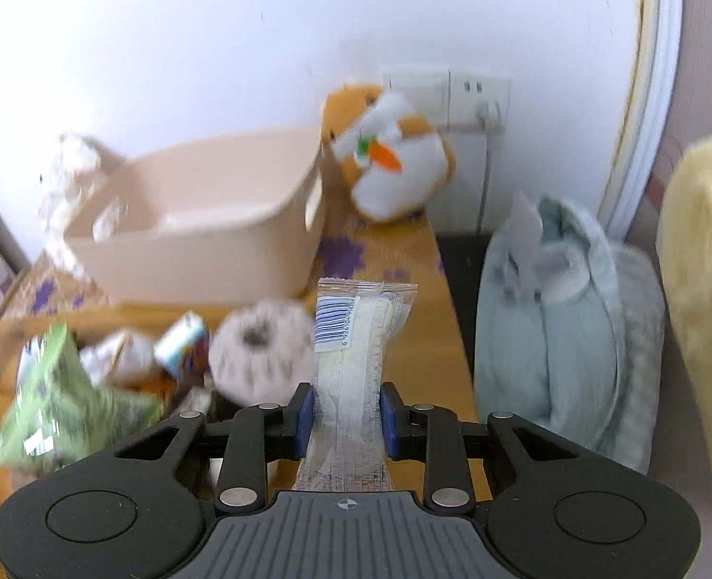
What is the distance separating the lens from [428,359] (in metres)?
0.322

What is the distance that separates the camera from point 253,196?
49.2cm

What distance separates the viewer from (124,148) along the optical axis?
0.457m

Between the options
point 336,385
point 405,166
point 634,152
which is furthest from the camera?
point 634,152

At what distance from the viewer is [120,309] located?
40.4 centimetres

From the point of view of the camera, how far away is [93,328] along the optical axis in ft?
1.267

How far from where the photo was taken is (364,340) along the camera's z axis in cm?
12.6

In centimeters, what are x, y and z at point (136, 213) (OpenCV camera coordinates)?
(-32.9, -11.9, 46.4)

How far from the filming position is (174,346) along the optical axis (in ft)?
0.885

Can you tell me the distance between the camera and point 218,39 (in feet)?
1.195

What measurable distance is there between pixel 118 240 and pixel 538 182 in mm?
600

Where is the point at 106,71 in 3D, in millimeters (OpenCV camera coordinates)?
(-359, -327, 359)

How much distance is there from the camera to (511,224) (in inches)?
16.04

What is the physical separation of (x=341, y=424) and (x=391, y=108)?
14.93 inches

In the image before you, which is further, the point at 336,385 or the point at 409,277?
the point at 409,277

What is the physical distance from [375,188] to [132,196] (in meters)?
0.358

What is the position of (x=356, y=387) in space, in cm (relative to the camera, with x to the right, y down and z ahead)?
(0.0, 3.3, 11.9)

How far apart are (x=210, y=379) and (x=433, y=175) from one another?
329 millimetres

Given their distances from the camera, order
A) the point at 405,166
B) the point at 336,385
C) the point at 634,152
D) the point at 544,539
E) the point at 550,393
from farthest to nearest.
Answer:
the point at 634,152 > the point at 405,166 > the point at 550,393 > the point at 336,385 > the point at 544,539

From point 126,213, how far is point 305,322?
36.8 cm

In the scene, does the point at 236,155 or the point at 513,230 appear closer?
the point at 513,230

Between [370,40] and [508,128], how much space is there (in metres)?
0.237

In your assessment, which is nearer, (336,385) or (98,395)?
(336,385)
